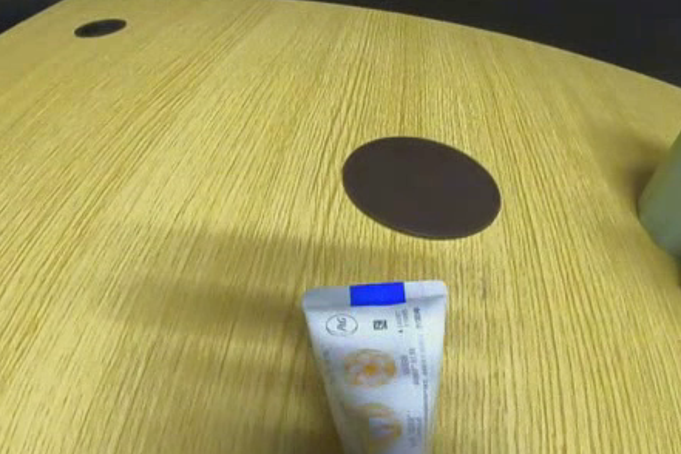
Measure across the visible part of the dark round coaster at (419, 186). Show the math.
Actual size: about 9.7 cm
Edges: (341, 168), (500, 208)
Apparent size = sqrt((500 - 341)^2 + (208 - 168)^2) = 164 px
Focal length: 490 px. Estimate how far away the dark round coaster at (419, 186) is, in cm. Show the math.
Distance from the camera = focal length * actual size / apparent size = 490 * 9.7 / 164 = 29.0 cm
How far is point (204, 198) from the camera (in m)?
0.247
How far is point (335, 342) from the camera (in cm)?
13.2
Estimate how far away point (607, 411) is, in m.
0.196
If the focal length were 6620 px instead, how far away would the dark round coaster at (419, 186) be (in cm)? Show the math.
Distance from the camera = focal length * actual size / apparent size = 6620 * 9.7 / 164 = 391.5 cm
